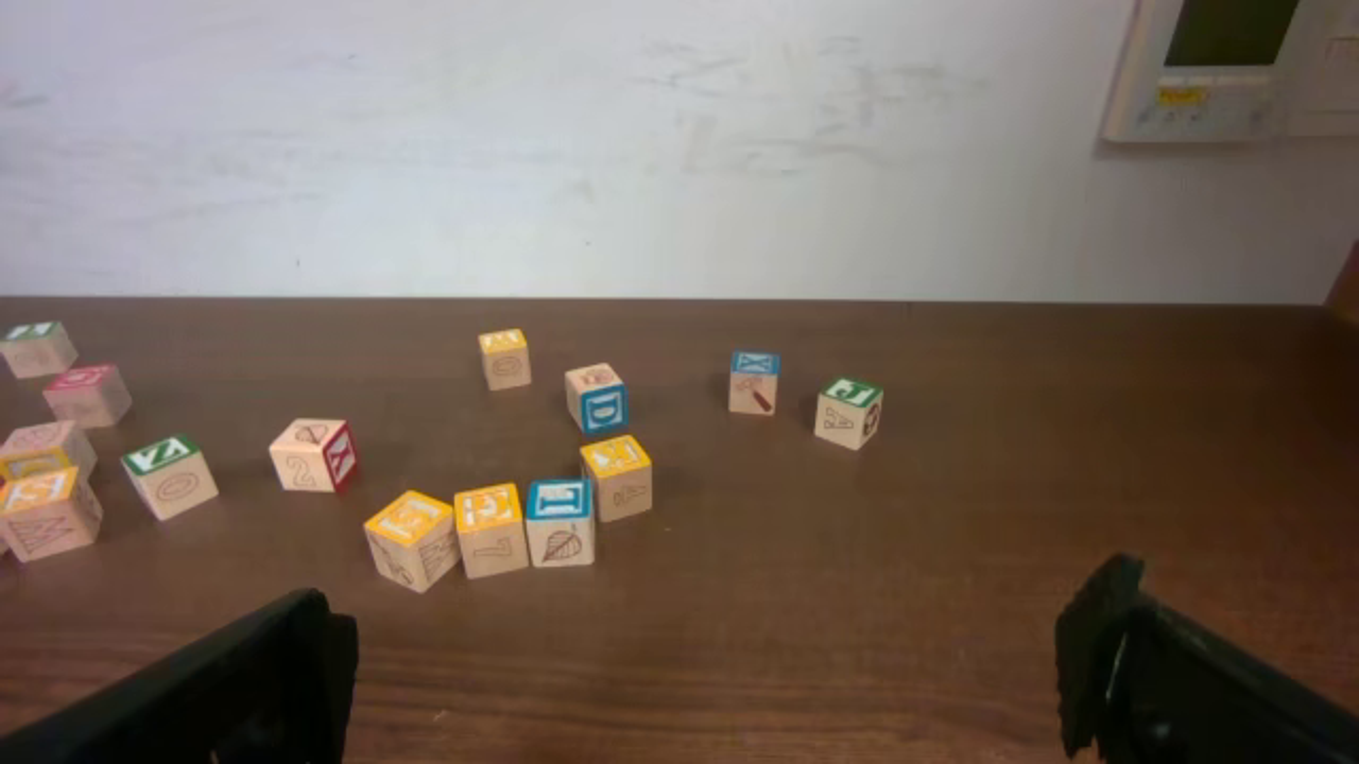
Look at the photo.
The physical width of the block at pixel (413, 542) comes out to 4.6 cm.
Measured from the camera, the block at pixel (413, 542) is 31.1 cm away.
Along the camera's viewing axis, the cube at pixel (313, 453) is 37.4 cm out.
